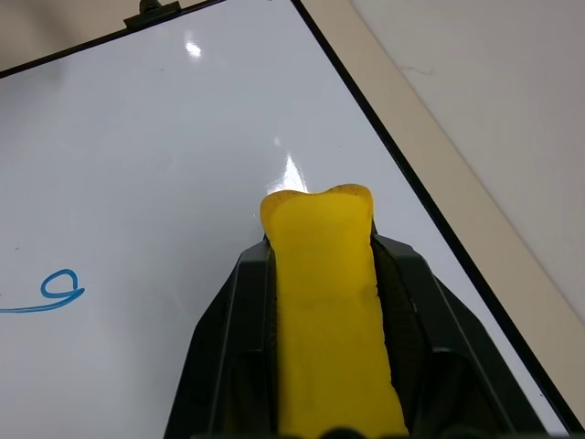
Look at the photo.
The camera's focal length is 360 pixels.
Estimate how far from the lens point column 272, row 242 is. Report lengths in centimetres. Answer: 8.8 centimetres
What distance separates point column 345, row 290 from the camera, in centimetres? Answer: 8.0 centimetres
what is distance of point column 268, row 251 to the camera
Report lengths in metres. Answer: 0.088 metres
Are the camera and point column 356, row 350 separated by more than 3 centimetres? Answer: yes
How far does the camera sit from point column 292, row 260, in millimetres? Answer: 85 millimetres
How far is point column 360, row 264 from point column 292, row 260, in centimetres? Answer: 1.6 centimetres
